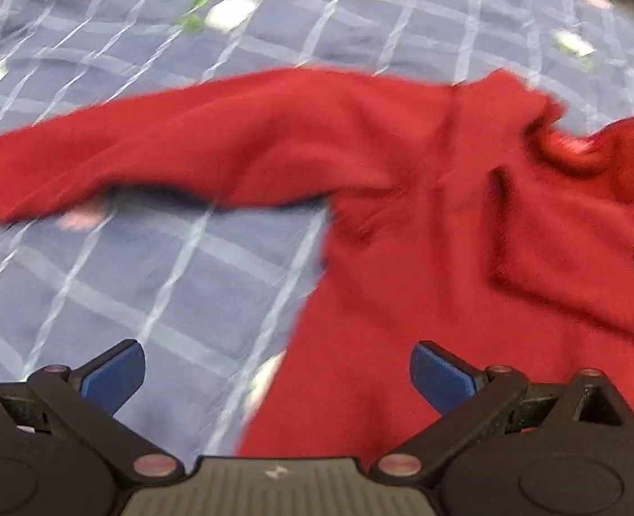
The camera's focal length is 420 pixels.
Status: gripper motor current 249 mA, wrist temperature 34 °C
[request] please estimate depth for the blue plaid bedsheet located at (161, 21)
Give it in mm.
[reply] 363
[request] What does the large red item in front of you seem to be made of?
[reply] It seems to be made of a soft, fuzzy fabric such as fleece or knit.
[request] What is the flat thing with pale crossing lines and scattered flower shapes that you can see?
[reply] A bedsheet or bedspread
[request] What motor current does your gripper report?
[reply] 249 mA
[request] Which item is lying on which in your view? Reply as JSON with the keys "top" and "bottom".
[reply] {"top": "long-sleeved garment", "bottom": "patterned sheet"}
